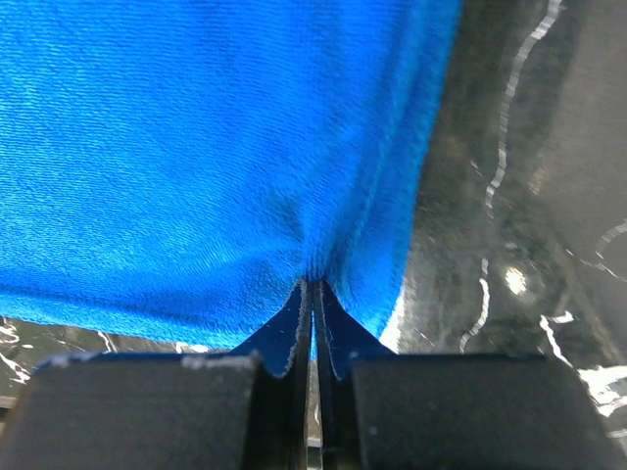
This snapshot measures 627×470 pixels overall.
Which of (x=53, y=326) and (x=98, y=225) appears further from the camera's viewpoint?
(x=53, y=326)

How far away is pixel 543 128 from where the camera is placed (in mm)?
108

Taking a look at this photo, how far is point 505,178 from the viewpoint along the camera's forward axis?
119mm

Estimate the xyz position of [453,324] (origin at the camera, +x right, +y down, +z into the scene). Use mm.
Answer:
(57, 36, 159)

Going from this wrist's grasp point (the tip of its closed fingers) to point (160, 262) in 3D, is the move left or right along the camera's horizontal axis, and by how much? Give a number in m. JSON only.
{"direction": "left", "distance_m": 0.062}

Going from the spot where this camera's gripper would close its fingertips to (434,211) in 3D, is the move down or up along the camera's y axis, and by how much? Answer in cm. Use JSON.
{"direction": "up", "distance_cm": 2.9}

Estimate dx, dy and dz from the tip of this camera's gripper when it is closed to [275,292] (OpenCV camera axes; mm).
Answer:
(-15, 2, 5)

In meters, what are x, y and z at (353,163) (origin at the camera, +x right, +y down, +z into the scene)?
(0.011, -0.024, 0.121)

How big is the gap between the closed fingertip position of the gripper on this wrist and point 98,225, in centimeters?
8.8

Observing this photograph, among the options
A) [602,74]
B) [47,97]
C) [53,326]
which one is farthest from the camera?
[53,326]

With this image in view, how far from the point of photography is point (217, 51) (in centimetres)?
10.7

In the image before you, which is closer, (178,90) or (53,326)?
(178,90)

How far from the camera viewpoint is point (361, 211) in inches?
5.14

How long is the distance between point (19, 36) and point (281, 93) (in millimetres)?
79

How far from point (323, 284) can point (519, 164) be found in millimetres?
74

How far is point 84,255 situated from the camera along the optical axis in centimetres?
16.0

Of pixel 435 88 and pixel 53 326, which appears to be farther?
pixel 53 326

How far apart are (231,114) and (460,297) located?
108 mm

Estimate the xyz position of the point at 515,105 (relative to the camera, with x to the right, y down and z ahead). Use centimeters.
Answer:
(5.5, -3.7, 10.6)

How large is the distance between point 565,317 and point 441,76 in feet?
0.35

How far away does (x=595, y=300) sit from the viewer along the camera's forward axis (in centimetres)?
14.1

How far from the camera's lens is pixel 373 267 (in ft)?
0.47

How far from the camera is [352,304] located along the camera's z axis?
152 mm

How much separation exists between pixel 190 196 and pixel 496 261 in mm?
112

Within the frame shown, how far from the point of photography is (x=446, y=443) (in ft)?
0.10

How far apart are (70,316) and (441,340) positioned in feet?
0.57

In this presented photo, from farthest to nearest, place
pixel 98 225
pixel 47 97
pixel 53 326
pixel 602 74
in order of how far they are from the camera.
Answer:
pixel 53 326 → pixel 98 225 → pixel 47 97 → pixel 602 74
